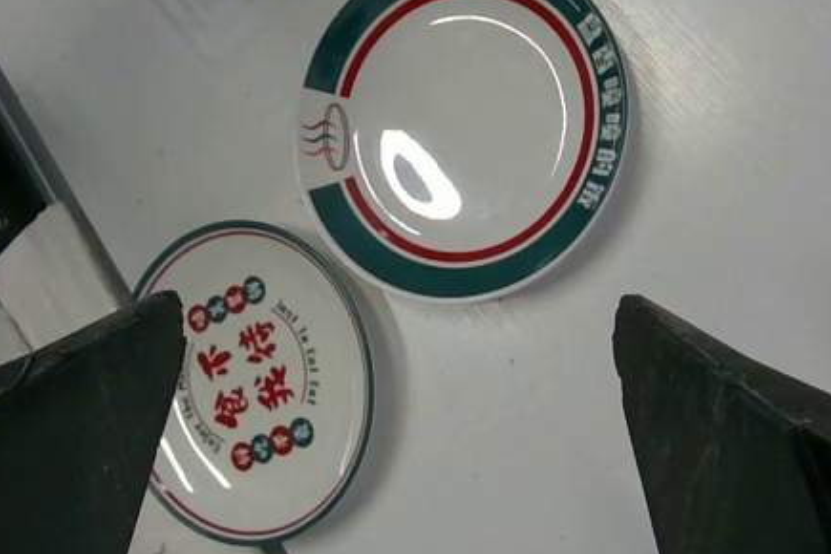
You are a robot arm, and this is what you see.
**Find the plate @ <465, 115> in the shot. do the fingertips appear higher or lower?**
lower

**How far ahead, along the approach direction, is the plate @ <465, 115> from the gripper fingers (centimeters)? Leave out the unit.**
24.3

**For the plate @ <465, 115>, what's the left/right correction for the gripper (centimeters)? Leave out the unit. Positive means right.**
2.8

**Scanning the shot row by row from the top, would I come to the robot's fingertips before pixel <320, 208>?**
no

